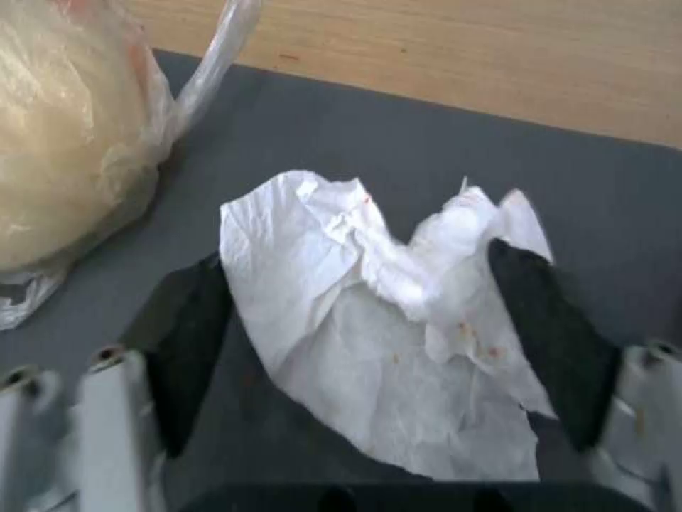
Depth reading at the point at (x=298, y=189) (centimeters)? 11.5
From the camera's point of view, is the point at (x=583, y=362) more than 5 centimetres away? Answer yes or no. yes
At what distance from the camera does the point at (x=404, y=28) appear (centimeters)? 24.5
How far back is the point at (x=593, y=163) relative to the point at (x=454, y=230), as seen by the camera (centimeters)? 6.3
